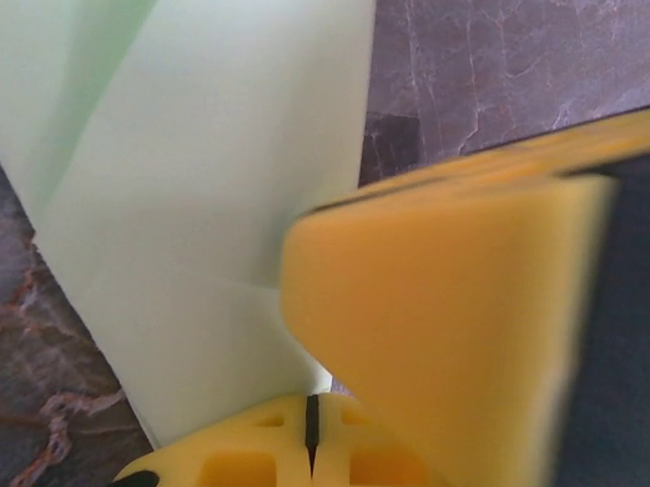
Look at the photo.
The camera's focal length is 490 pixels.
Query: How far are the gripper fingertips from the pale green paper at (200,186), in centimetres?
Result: 5.0
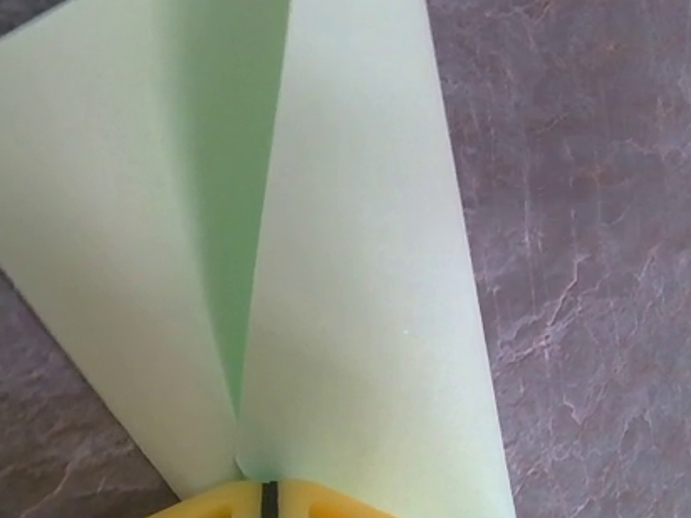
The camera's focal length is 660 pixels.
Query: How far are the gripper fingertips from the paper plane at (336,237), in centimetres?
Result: 4.2
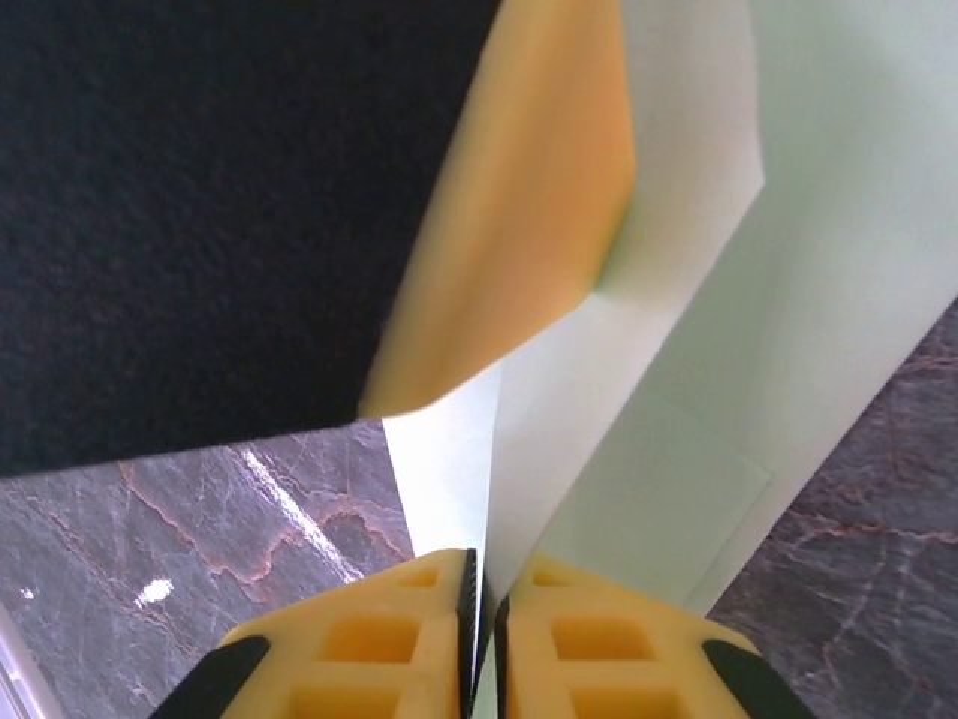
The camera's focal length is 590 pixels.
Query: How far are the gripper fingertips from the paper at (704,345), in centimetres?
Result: 4.9
